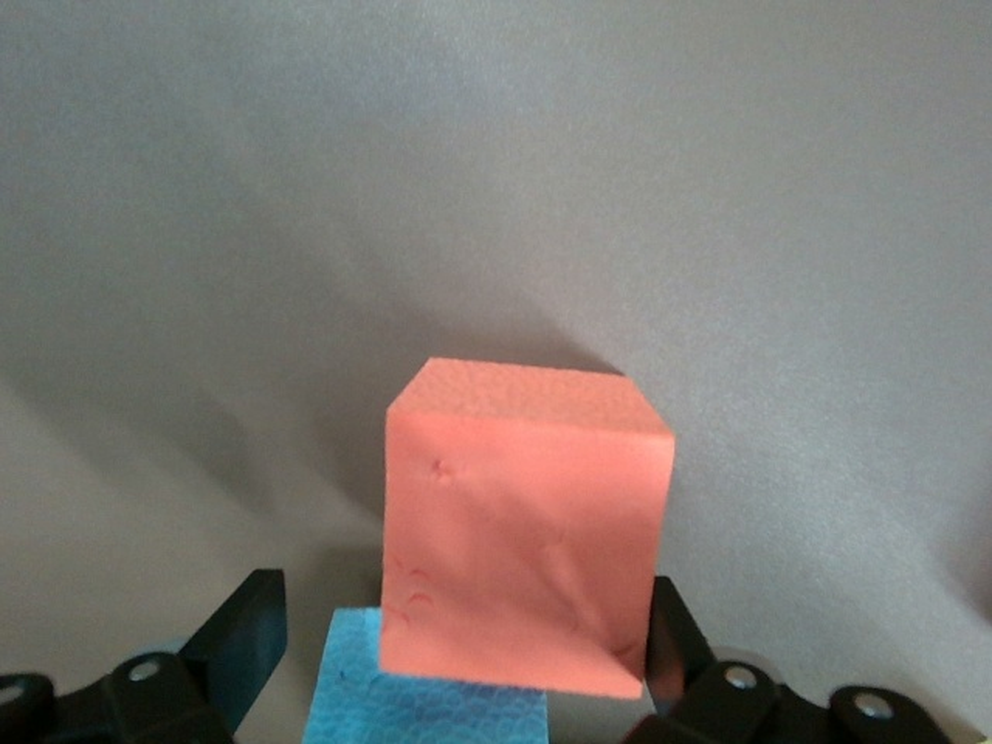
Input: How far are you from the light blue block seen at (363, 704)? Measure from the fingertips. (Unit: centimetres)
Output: Something like 3.5 cm.
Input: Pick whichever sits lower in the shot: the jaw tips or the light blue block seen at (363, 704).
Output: The light blue block seen at (363, 704) is lower in the shot.
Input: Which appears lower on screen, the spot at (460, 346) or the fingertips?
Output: In the camera image, the fingertips appear lower than the spot at (460, 346).
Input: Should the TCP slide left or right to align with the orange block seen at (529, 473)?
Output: For the orange block seen at (529, 473), it's right.
